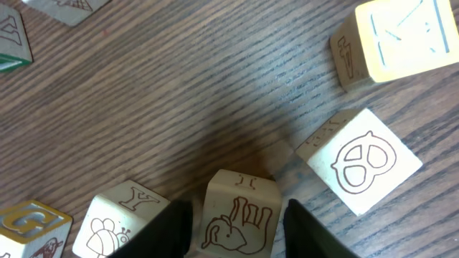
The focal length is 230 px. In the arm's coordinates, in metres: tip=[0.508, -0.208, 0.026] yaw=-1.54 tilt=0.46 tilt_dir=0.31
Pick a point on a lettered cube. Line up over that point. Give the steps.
Lettered cube: at (357, 156)
Spot straight below the gripper: (228, 211)
Gap right in the picture ≈ 0.049 m
Gap up in the picture ≈ 0.025 m
Picture right, in the arm's axes = (cos(yaw), sin(yaw)) = (cos(-1.54), sin(-1.54)) = (0.031, -1.000)
Picture up, in the arm's axes = (-sin(yaw), cos(yaw)) = (1.000, 0.031)
Move = gap right · picture right + gap up · picture up = 0.049 · (0.031, -1.000) + 0.025 · (1.000, 0.031) = (0.027, -0.048) m
Goal = tip + move = (0.508, -0.208) + (0.027, -0.048) = (0.535, -0.256) m
Length of the move = √(0.027² + (-0.048)²) = 0.055 m
Lined up to begin with (within 0.02 m)? 0.055 ≥ 0.02, so no
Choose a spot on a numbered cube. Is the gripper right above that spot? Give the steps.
Numbered cube: at (36, 225)
Spot straight below the gripper: (228, 211)
Gap right in the picture ≈ -0.103 m
Gap up in the picture ≈ -0.018 m
Picture right, in the arm's axes = (cos(yaw), sin(yaw)) = (cos(-1.54), sin(-1.54)) = (0.031, -1.000)
Picture up, in the arm's axes = (-sin(yaw), cos(yaw)) = (1.000, 0.031)
Move = gap right · picture right + gap up · picture up = -0.103 · (0.031, -1.000) + (-0.018) · (1.000, 0.031) = (-0.021, 0.102) m
Goal = tip + move = (0.508, -0.208) + (-0.021, 0.102) = (0.487, -0.106) m
Length of the move = √((-0.021)² + 0.102²) = 0.104 m
Lined up (within 0.02 m)? 0.104 ≥ 0.02, so no
